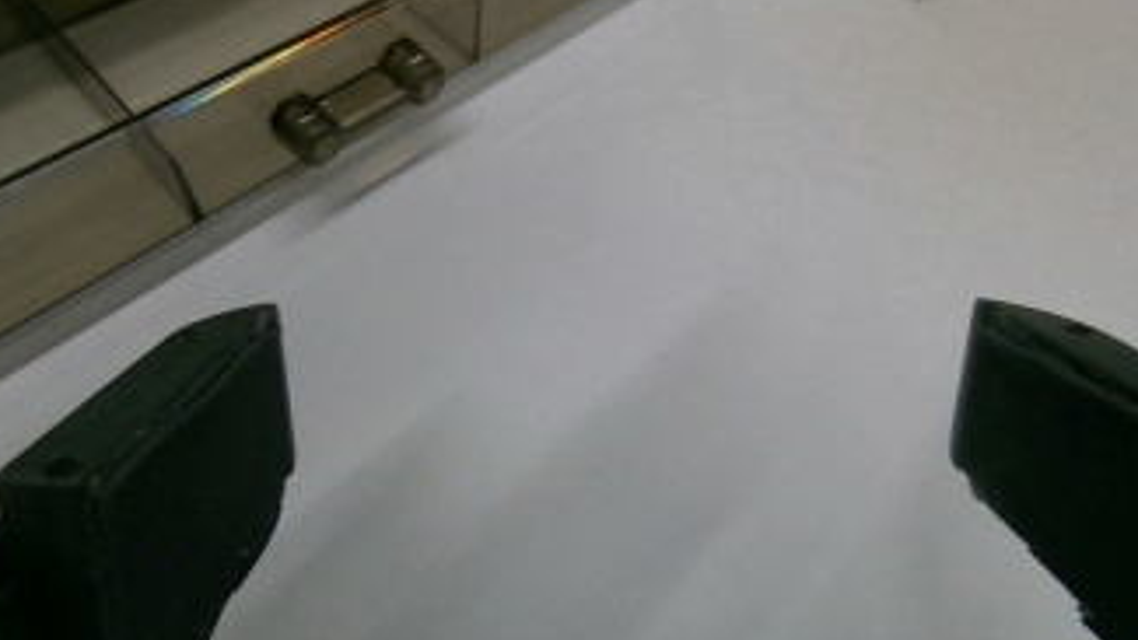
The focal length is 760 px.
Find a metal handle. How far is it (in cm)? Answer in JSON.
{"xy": [313, 120], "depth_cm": 14.1}
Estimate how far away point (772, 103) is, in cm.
18.3
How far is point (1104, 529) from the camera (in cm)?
7.0
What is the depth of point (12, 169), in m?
0.151
